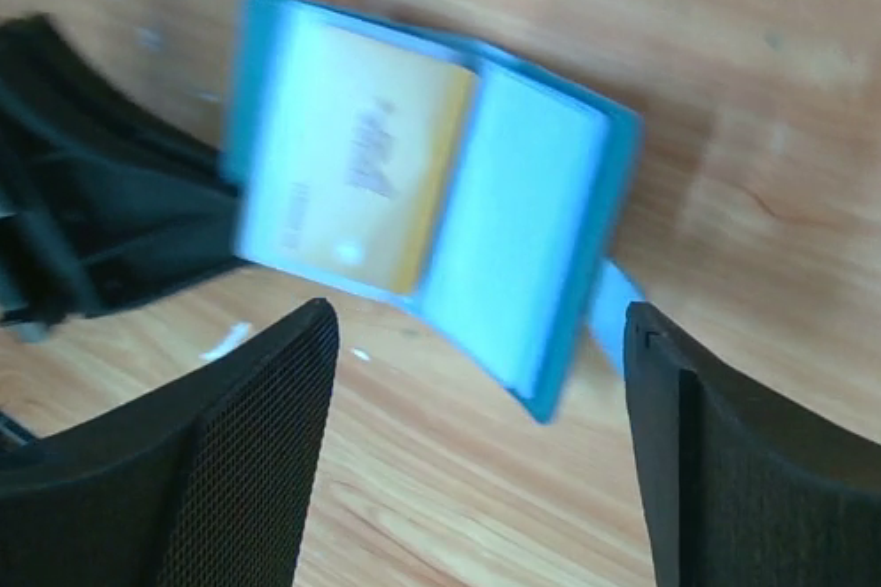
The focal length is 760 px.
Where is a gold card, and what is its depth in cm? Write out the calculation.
Position in the image: (374, 100)
Opposite edges: (323, 268), (388, 45)
Span in the image = √((388 − 323)² + (268 − 45)²) = 232 px
Real span ≈ 8.4 cm
Distance = focal length × real span / span in the image = 760 × 8.4 / 232 = 27.5 cm
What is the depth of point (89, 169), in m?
0.259
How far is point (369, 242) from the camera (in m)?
0.270
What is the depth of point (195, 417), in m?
0.086
